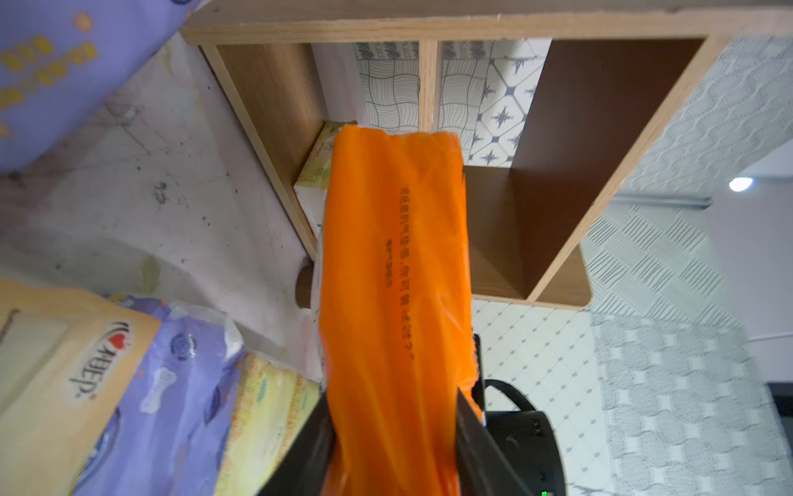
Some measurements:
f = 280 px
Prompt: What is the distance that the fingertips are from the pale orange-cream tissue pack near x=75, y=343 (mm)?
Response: 120 mm

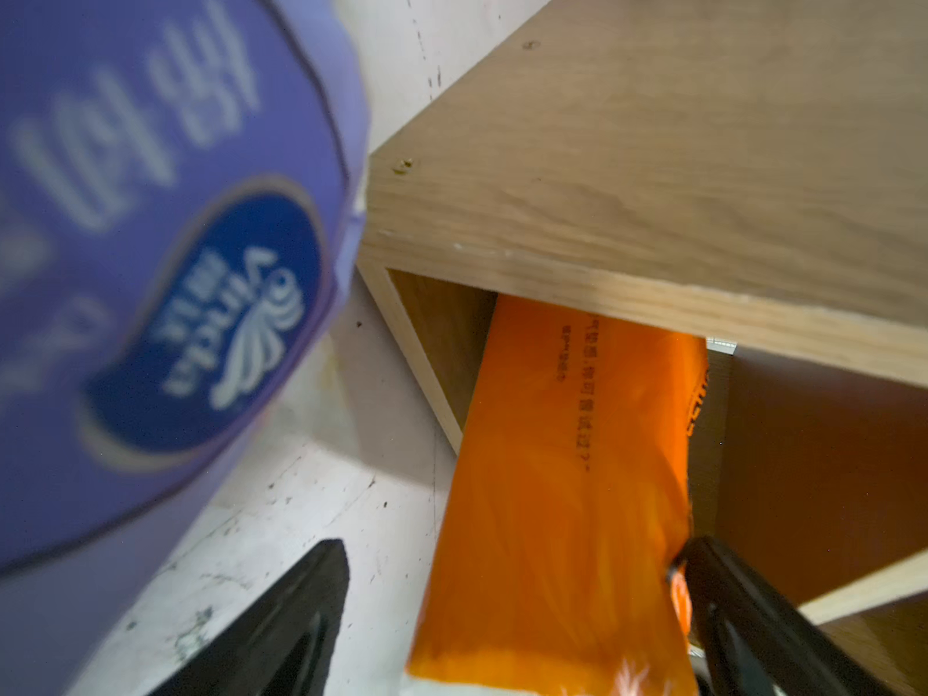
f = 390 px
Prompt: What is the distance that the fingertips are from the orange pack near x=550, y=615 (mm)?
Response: 14 mm

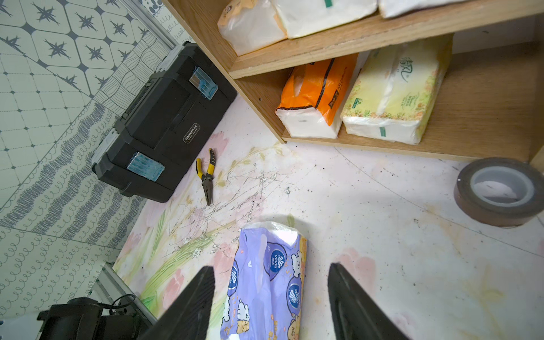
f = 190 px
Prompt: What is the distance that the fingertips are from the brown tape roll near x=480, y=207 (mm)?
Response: 211 mm

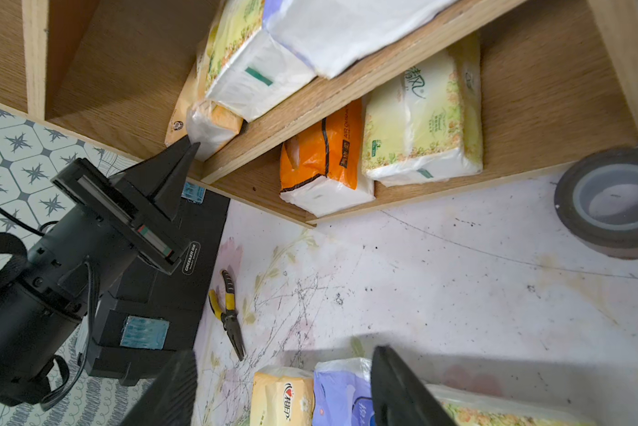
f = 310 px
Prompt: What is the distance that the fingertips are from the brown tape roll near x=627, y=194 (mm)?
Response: 242 mm

